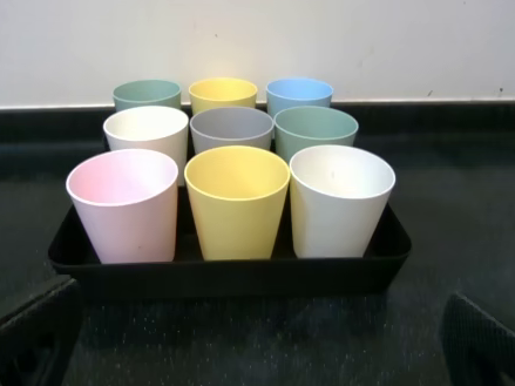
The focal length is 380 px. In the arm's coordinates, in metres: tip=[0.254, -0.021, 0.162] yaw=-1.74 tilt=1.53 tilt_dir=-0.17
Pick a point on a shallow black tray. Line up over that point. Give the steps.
Shallow black tray: at (191, 277)
Going straight down, the gripper lands: below the image
Error right in the image ≈ -0.043 m
Error up in the image ≈ 0.142 m
Image right, in the arm's axes = (cos(yaw), sin(yaw)) = (cos(-1.74), sin(-1.74)) = (-0.168, -0.986)
Image up, in the arm's axes = (-sin(yaw), cos(yaw)) = (0.986, -0.168)
Move = error right × image right + error up × image up = -0.043 × (-0.168, -0.986) + 0.142 × (0.986, -0.168) = (0.147, 0.019) m
Goal = tip + move = (0.254, -0.021) + (0.147, 0.019) = (0.401, -0.002) m
Distance to move = √(0.147² + 0.019²) = 0.148 m
Lined up before the move (within 0.02 m)? 0.148 ≥ 0.02, so no
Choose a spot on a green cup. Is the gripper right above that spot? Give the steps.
Green cup: at (311, 126)
Going straight down, the gripper lands: below the image
Error right in the image ≈ 0.054 m
Error up in the image ≈ 0.317 m
Image right, in the arm's axes = (cos(yaw), sin(yaw)) = (cos(-1.74), sin(-1.74)) = (-0.168, -0.986)
Image up, in the arm's axes = (-sin(yaw), cos(yaw)) = (0.986, -0.168)
Move = error right × image right + error up × image up = 0.054 × (-0.168, -0.986) + 0.317 × (0.986, -0.168) = (0.303, -0.107) m
Goal = tip + move = (0.254, -0.021) + (0.303, -0.107) = (0.557, -0.128) m
Distance to move = √(0.303² + (-0.107)²) = 0.321 m
Lined up (within 0.02 m)? 0.321 ≥ 0.02, so no
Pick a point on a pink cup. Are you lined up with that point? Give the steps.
Pink cup: at (121, 184)
Going straight down, the gripper lands: below the image
Error right in the image ≈ -0.107 m
Error up in the image ≈ 0.192 m
Image right, in the arm's axes = (cos(yaw), sin(yaw)) = (cos(-1.74), sin(-1.74)) = (-0.168, -0.986)
Image up, in the arm's axes = (-sin(yaw), cos(yaw)) = (0.986, -0.168)
Move = error right × image right + error up × image up = -0.107 × (-0.168, -0.986) + 0.192 × (0.986, -0.168) = (0.207, 0.073) m
Goal = tip + move = (0.254, -0.021) + (0.207, 0.073) = (0.461, 0.052) m
Distance to move = √(0.207² + 0.073²) = 0.219 m
Lined up (within 0.02 m)? 0.219 ≥ 0.02, so no
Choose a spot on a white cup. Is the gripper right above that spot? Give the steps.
White cup: at (341, 176)
Going straight down, the gripper lands: below the image
Error right in the image ≈ 0.070 m
Error up in the image ≈ 0.217 m
Image right, in the arm's axes = (cos(yaw), sin(yaw)) = (cos(-1.74), sin(-1.74)) = (-0.168, -0.986)
Image up, in the arm's axes = (-sin(yaw), cos(yaw)) = (0.986, -0.168)
Move = error right × image right + error up × image up = 0.070 × (-0.168, -0.986) + 0.217 × (0.986, -0.168) = (0.202, -0.105) m
Goal = tip + move = (0.254, -0.021) + (0.202, -0.105) = (0.456, -0.126) m
Distance to move = √(0.202² + (-0.105)²) = 0.228 m
Lined up (within 0.02 m)? 0.228 ≥ 0.02, so no
